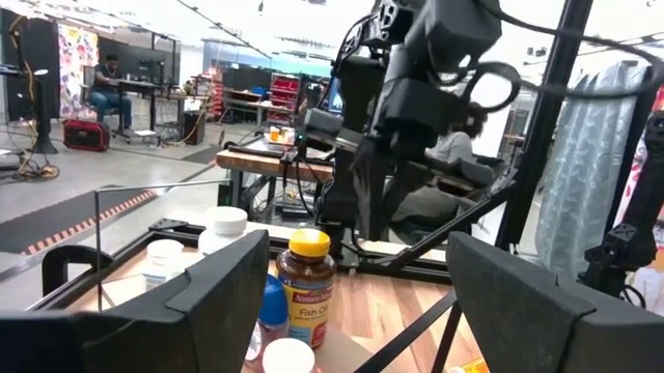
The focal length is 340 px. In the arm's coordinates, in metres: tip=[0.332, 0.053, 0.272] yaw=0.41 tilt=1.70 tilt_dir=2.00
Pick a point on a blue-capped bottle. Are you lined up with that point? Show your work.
Blue-capped bottle: at (271, 330)
Where the gripper would land if it went straight down: below the picture
Gap right in the picture: about -0.052 m
Gap up in the picture: about 0.217 m
Picture right, in the arm's axes = (cos(yaw), sin(yaw)) = (cos(0.41), sin(0.41)) = (0.917, 0.399)
Picture up, in the arm's axes = (-sin(yaw), cos(yaw)) = (-0.399, 0.917)
Move = gap right * picture right + gap up * picture up = -0.052 * (0.917, 0.399) + 0.217 * (-0.399, 0.917) = (-0.134, 0.178) m
Target = tip + move = (0.332, 0.053) + (-0.134, 0.178) = (0.198, 0.231) m
Distance to move = sqrt((-0.134)^2 + 0.178^2) = 0.223 m
Lined up (within 0.02 m)? 0.223 >= 0.02, so no
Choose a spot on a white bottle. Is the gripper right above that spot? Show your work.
White bottle: at (162, 268)
Where the gripper would land if it went straight down: below the picture
Gap right in the picture: about -0.207 m
Gap up in the picture: about 0.292 m
Picture right, in the arm's axes = (cos(yaw), sin(yaw)) = (cos(0.41), sin(0.41)) = (0.917, 0.399)
Picture up, in the arm's axes = (-sin(yaw), cos(yaw)) = (-0.399, 0.917)
Move = gap right * picture right + gap up * picture up = -0.207 * (0.917, 0.399) + 0.292 * (-0.399, 0.917) = (-0.306, 0.185) m
Target = tip + move = (0.332, 0.053) + (-0.306, 0.185) = (0.026, 0.238) m
Distance to move = sqrt((-0.306)^2 + 0.185^2) = 0.358 m
Lined up (within 0.02 m)? 0.358 >= 0.02, so no
